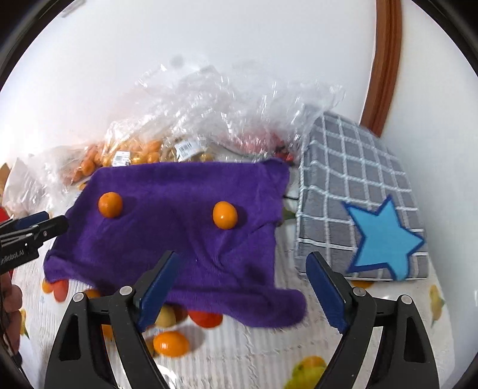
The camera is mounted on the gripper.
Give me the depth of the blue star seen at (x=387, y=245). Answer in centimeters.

Looks like 19.6 centimeters.

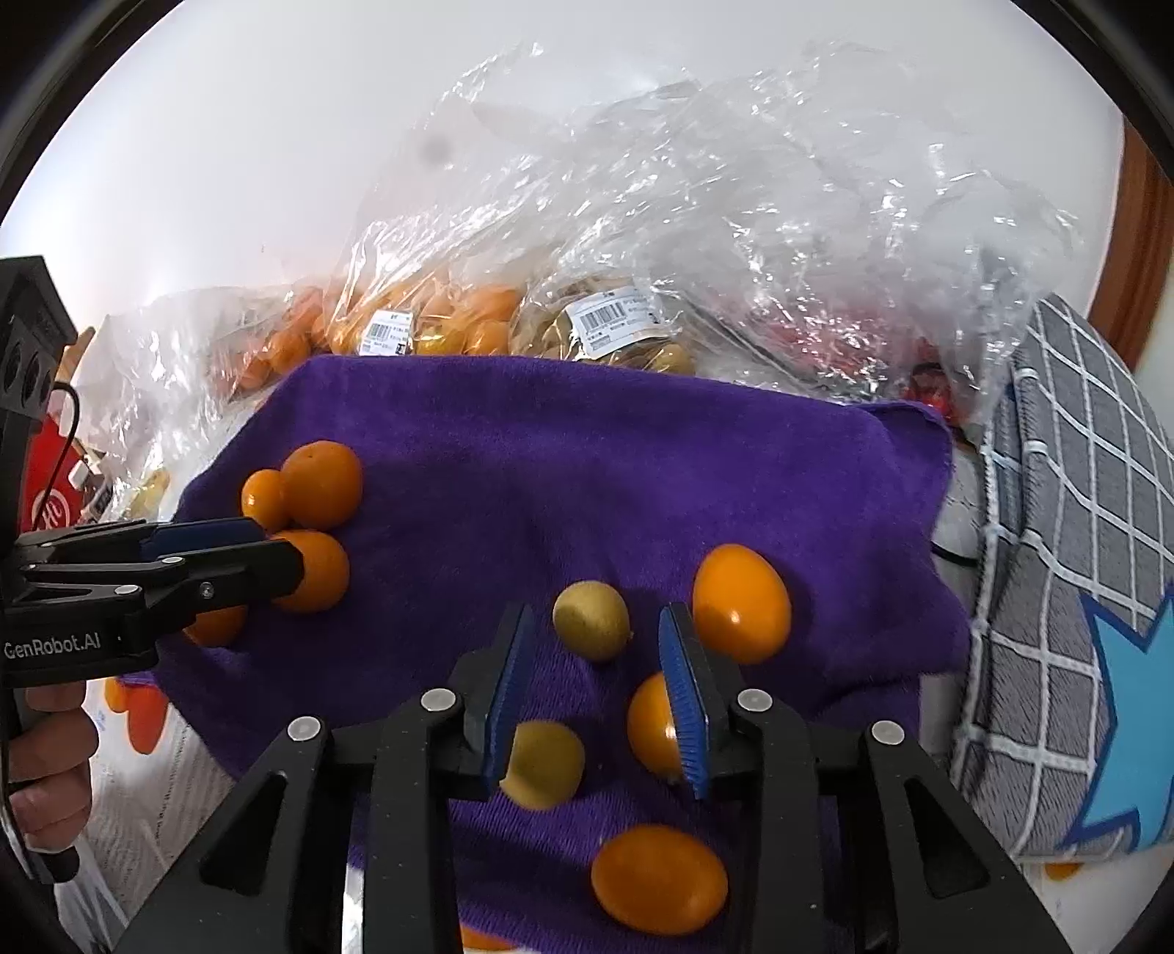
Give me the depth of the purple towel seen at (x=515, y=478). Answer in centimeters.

Looks like 20.3 centimeters.

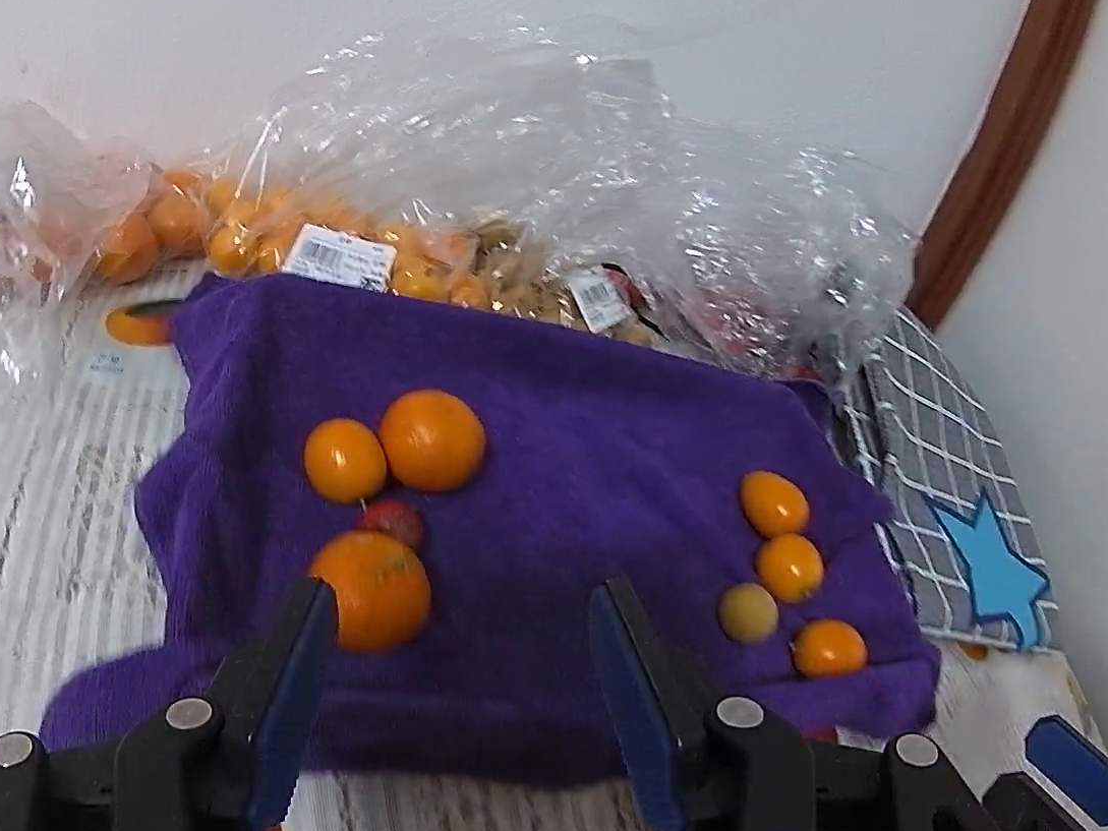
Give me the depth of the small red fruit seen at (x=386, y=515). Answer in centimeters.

Looks like 22.7 centimeters.

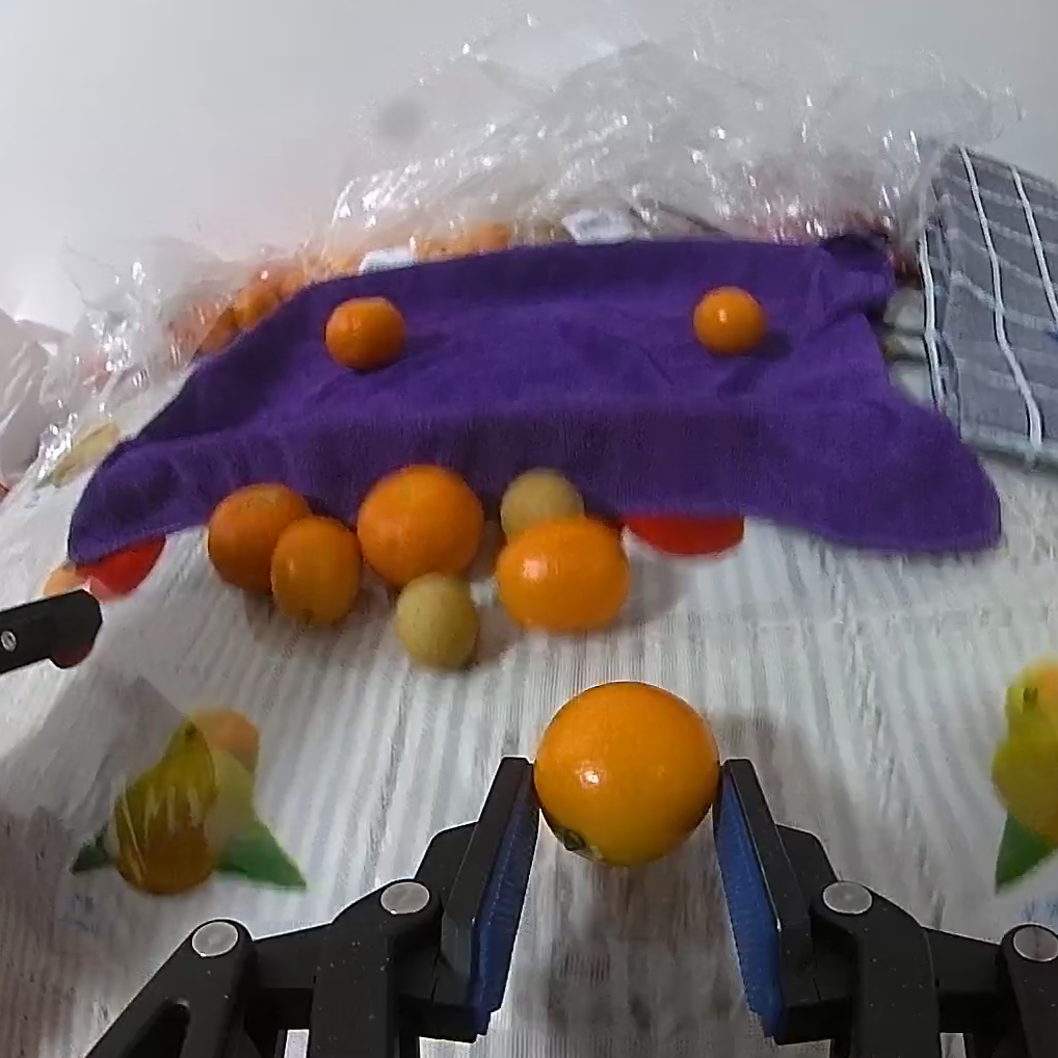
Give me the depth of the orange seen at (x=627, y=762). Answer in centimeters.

Looks like 10.4 centimeters.

